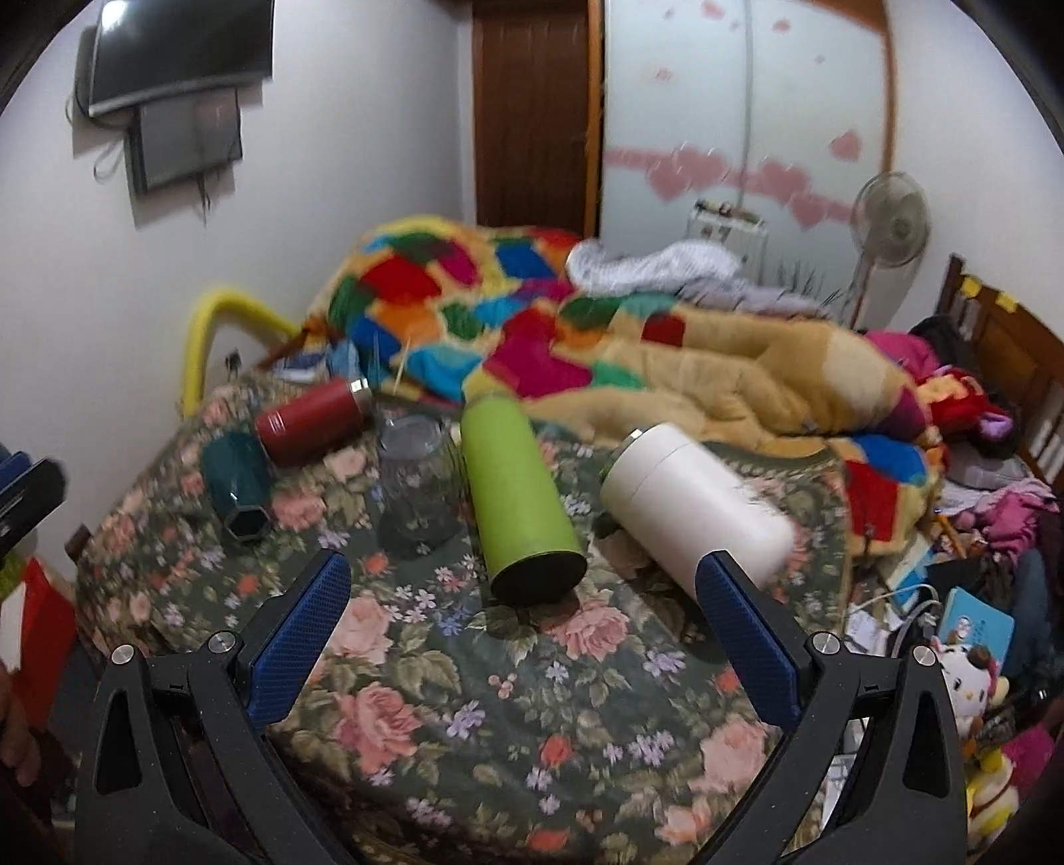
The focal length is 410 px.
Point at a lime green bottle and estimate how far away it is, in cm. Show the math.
Location: (522, 495)
Edge pixels: (474, 511), (557, 490)
Apparent size = sqrt((557 - 474)**2 + (511 - 490)**2) = 86 px
Actual size ~ 6.1 cm
Distance = focal length * actual size / apparent size = 410 * 6.1 / 86 = 29.1 cm
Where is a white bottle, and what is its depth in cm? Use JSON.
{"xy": [691, 503], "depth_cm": 24.6}
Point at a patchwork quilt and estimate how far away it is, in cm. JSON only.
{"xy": [599, 345], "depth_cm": 71.2}
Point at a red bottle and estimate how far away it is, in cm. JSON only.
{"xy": [309, 422], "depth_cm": 37.8}
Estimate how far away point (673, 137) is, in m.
1.494
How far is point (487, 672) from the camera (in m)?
0.243
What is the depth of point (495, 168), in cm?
240.4
